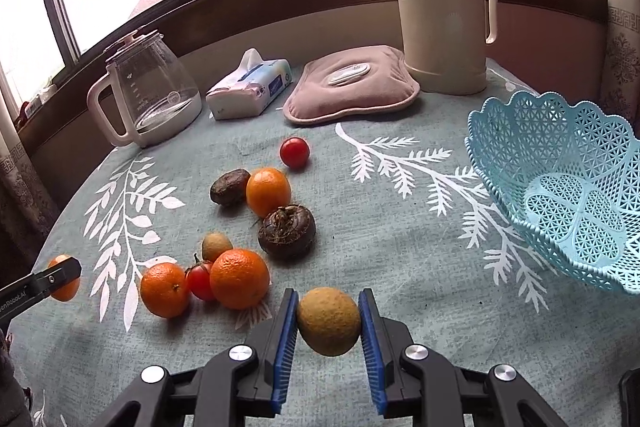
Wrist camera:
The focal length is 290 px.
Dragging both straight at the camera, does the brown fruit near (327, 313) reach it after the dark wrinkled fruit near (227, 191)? no
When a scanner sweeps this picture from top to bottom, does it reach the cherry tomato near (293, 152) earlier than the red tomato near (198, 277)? yes
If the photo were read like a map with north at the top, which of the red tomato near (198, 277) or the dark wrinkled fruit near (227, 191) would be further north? the dark wrinkled fruit
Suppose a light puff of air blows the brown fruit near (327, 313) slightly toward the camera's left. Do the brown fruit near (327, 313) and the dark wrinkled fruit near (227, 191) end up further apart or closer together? closer together
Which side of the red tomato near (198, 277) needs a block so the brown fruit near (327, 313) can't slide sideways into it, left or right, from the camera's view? right
